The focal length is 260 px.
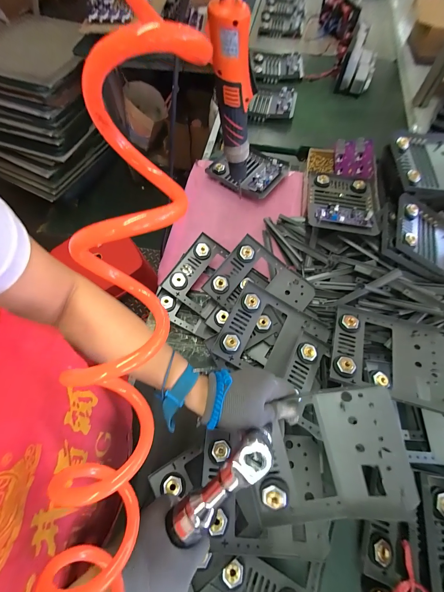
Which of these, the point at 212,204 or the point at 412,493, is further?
the point at 212,204

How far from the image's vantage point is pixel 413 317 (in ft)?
1.63

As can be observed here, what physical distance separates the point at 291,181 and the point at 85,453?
0.73m

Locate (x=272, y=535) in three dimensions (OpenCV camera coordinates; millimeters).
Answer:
(74, 347, 383)

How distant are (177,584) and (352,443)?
237 millimetres

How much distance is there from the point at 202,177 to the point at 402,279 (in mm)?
566

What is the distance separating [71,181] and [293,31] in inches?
53.56

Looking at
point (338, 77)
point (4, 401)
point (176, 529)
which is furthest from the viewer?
point (338, 77)

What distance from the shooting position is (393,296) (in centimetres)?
51.7

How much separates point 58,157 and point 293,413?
169.2cm

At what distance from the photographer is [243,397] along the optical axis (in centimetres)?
31.1

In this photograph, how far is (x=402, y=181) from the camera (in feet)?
1.80

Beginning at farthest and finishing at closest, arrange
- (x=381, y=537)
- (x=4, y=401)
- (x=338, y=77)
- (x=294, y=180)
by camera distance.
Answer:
(x=338, y=77) → (x=294, y=180) → (x=381, y=537) → (x=4, y=401)

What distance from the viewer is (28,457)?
201mm

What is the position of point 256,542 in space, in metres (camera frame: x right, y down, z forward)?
(0.049, 0.349, 0.374)

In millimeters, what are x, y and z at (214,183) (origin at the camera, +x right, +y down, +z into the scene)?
(-20, -315, 741)

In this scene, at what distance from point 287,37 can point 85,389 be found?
4.746 ft

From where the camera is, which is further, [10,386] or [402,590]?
[402,590]

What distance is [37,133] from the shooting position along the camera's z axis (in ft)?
4.46

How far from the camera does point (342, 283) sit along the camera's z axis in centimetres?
55.3

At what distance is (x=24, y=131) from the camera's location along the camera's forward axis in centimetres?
136.6

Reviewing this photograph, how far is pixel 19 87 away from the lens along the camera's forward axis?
1.27 m

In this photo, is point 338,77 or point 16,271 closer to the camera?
point 16,271
